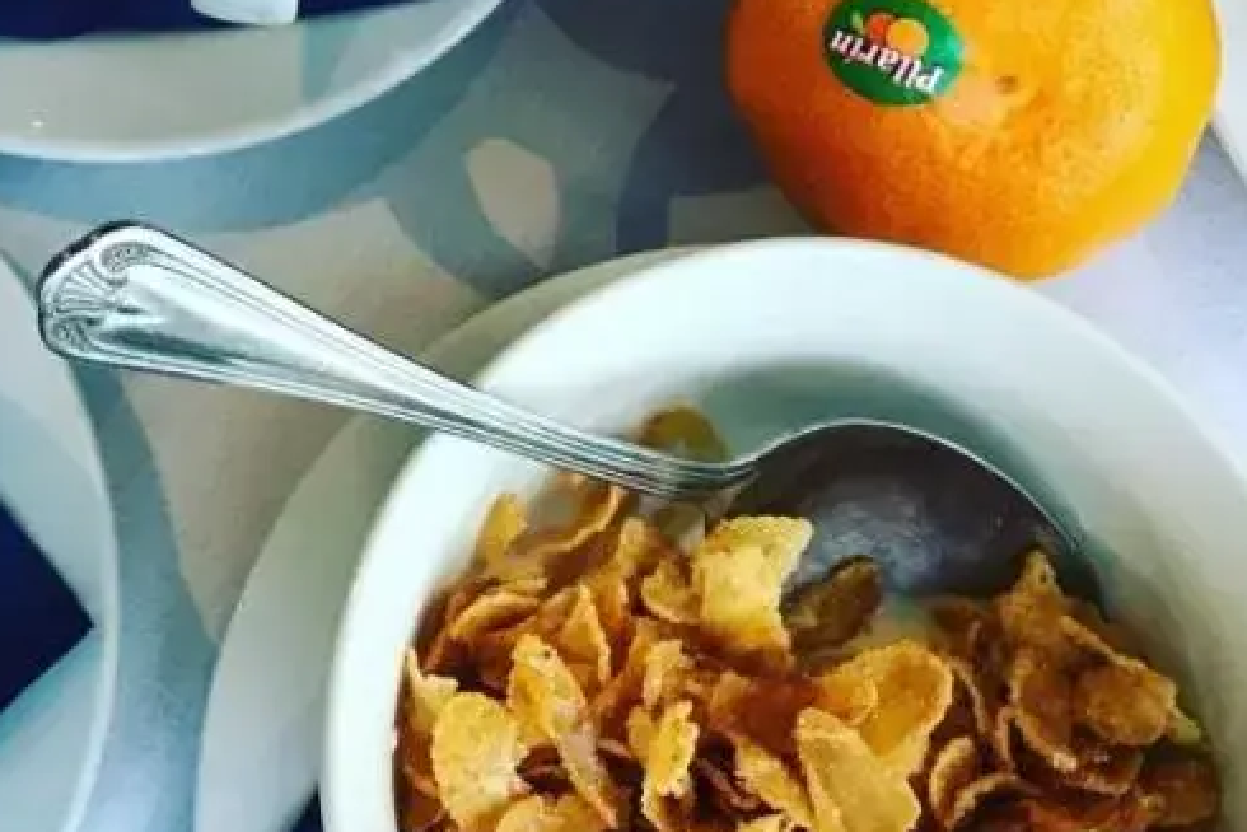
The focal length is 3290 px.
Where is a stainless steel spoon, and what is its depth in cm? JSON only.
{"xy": [360, 372], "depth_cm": 43.5}
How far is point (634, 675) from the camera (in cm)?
46.1
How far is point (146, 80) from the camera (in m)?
0.490
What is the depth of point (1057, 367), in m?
0.453
